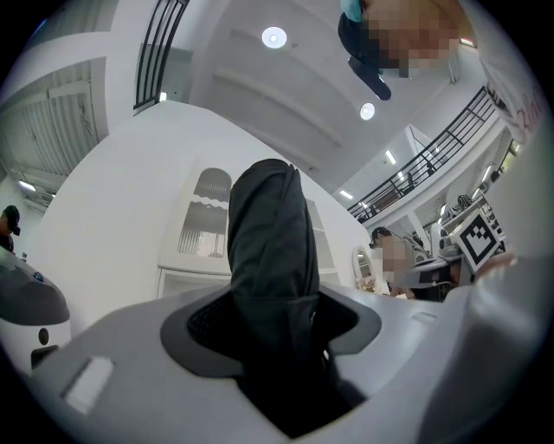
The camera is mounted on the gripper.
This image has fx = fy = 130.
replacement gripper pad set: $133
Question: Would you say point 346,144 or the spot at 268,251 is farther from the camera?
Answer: Farther: point 346,144

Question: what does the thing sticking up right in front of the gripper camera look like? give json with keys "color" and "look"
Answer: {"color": "black", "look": "upright, folded, fabric-like"}

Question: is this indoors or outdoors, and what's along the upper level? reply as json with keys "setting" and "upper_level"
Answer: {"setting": "indoors", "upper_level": "black railings"}

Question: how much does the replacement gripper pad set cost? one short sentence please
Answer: the replacement gripper pad set costs $133.

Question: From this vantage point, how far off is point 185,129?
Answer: Close to 1.16 metres.

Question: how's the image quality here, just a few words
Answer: bright, fisheye-distorted, a bit soft

